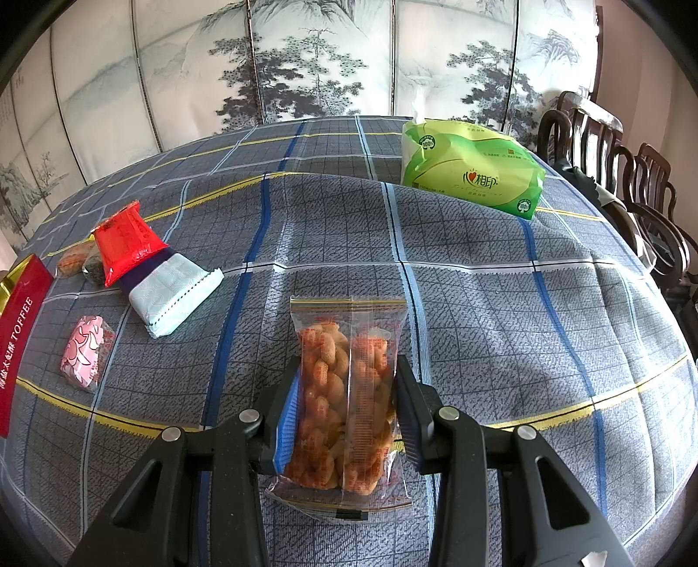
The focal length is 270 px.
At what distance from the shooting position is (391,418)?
0.324ft

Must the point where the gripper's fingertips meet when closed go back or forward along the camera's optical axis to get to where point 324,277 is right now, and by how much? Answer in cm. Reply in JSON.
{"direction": "forward", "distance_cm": 3.8}

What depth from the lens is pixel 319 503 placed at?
0.281 ft

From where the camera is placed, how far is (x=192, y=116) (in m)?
0.740

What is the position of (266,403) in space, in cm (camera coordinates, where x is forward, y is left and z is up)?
(8.4, 2.8, -3.6)

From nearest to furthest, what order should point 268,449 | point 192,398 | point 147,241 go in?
1. point 268,449
2. point 192,398
3. point 147,241

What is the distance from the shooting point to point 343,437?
0.096 metres

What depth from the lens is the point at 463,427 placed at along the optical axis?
0.068 m

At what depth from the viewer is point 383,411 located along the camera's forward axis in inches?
3.92

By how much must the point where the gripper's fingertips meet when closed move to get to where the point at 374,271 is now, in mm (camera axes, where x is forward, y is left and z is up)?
(39, -16, 52)

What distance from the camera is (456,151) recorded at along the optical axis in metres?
0.192

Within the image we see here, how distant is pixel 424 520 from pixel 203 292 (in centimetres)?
17.5

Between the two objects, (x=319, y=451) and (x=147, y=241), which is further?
(x=147, y=241)

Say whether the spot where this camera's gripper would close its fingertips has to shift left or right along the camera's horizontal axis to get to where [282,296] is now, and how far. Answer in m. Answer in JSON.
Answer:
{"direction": "left", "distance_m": 0.040}

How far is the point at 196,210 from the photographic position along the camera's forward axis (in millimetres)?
234

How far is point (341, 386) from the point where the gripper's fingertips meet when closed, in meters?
0.025

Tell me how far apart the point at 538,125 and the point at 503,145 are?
1.154 meters

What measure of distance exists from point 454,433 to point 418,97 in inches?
44.29

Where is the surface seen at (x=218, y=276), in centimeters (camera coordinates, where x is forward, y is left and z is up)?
(16.2, 8.4, 1.4)

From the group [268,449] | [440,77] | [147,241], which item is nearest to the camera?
[268,449]

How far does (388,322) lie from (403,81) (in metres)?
1.051

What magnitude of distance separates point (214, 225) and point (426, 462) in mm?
238

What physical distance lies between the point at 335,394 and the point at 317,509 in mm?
52

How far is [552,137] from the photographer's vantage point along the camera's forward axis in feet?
2.571

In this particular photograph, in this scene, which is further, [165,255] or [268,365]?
[165,255]

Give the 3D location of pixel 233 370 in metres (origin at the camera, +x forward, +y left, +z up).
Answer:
(0.125, 0.058, -0.037)

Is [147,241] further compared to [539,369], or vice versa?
[147,241]
